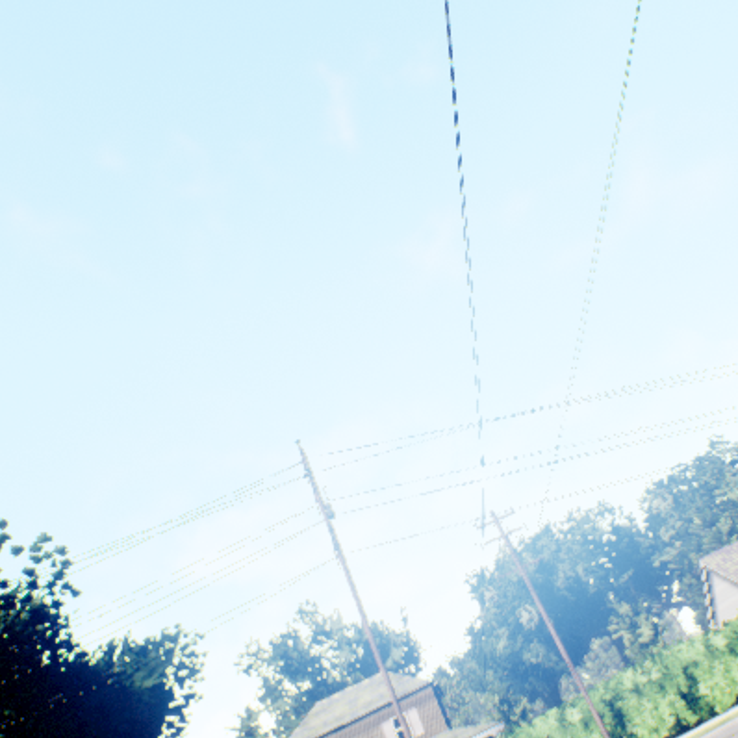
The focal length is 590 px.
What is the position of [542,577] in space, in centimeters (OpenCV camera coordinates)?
(2331, 2814, 7312)

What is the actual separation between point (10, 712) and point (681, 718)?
44.5 m

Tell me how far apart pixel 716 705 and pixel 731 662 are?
196 centimetres

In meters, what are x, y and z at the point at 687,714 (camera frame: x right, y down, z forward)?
(13.48, 14.71, 21.56)

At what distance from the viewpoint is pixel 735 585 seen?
1416 inches

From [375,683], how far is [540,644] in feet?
124

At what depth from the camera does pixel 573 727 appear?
22190 millimetres

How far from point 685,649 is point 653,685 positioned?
2.22 metres

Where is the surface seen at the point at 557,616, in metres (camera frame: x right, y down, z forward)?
(24.89, 32.83, 71.14)

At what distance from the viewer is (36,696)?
45.2m

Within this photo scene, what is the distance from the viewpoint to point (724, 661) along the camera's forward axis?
884 inches

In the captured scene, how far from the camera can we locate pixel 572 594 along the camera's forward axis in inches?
2833

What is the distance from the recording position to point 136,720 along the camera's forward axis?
47922 mm

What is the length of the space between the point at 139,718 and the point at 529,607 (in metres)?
41.6

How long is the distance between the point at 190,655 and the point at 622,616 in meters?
37.0

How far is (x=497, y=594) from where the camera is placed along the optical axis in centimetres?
7271

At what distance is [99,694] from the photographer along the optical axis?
49.3 metres

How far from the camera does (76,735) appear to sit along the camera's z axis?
157 ft
